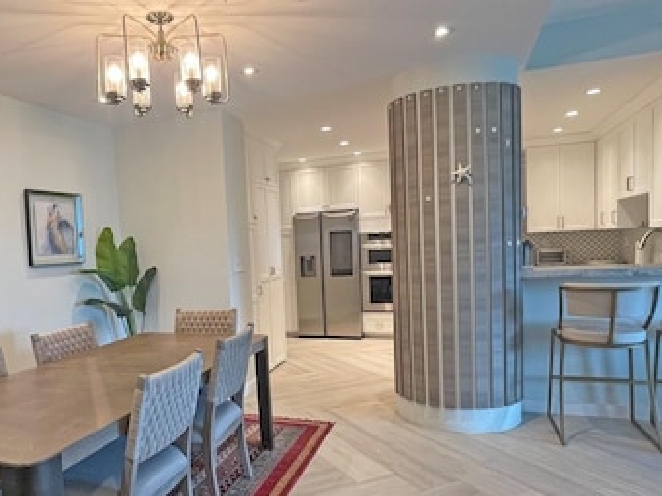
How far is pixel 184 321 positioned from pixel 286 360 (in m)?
2.30

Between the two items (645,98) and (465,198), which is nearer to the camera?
(465,198)

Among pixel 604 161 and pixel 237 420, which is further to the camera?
pixel 604 161

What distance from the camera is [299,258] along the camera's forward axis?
6.99 meters

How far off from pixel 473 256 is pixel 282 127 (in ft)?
7.87

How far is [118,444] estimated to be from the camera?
205 centimetres

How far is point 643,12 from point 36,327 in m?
4.70

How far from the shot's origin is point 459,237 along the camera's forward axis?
3.54m

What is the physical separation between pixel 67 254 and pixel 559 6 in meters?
3.87

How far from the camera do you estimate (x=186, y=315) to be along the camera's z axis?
3537mm

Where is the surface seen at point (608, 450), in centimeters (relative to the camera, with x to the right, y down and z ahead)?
(161, 123, 326)

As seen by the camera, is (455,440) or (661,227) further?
(661,227)

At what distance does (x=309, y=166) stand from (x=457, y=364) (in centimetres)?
418

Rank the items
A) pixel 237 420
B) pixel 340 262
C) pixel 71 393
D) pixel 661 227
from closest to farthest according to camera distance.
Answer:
pixel 71 393, pixel 237 420, pixel 661 227, pixel 340 262

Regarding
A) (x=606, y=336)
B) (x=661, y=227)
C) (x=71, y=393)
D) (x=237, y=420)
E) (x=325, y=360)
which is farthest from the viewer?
(x=325, y=360)

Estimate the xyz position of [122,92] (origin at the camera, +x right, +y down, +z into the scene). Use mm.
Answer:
(-918, -665, 2110)

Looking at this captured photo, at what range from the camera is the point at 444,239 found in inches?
140

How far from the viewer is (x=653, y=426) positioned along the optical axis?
3586mm

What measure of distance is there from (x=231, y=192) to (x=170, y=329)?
4.42 feet

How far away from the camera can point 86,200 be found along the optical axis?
13.0ft

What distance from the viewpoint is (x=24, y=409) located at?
173cm

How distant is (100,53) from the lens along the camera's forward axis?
6.91 ft

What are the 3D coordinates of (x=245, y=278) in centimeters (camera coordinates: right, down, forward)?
(-84, 29, 459)
